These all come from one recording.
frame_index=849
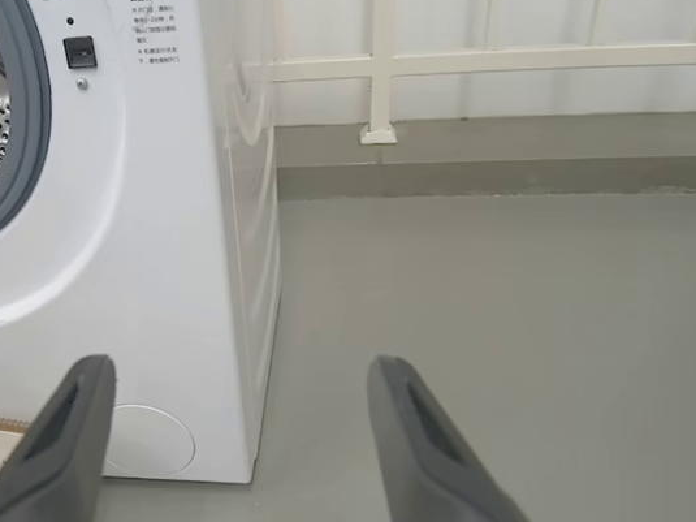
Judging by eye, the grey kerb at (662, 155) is 1.24 m from the camera.
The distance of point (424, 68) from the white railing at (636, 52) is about 0.36 m.
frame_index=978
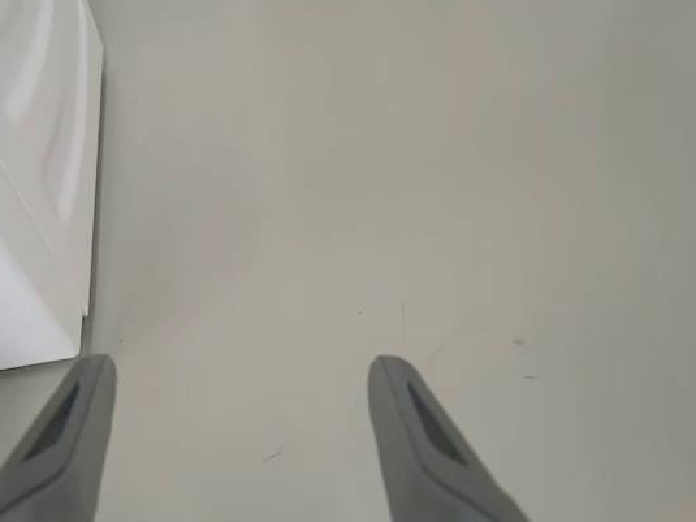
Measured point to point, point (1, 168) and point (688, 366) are 0.42 m apart.
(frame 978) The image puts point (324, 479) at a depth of 0.39 m.
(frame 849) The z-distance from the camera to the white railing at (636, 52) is 1.23 m.
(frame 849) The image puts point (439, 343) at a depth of 0.88 m.
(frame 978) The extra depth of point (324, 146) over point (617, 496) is 0.19 m.
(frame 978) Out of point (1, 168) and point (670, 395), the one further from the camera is point (670, 395).
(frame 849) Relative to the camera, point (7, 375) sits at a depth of 0.56 m.
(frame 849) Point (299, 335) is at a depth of 0.89 m.
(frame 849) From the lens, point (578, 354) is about 0.86 m away.
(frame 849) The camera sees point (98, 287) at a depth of 0.51 m.
